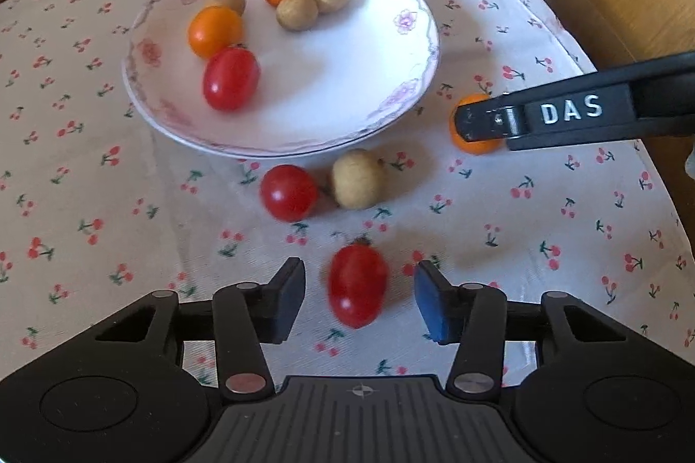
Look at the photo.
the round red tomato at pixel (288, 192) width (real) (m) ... 0.03
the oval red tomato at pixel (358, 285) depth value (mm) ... 145
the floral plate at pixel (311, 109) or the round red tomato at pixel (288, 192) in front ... round red tomato
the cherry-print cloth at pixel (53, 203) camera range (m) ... 0.17
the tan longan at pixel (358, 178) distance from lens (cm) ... 18
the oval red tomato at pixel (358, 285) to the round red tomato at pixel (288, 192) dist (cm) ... 6
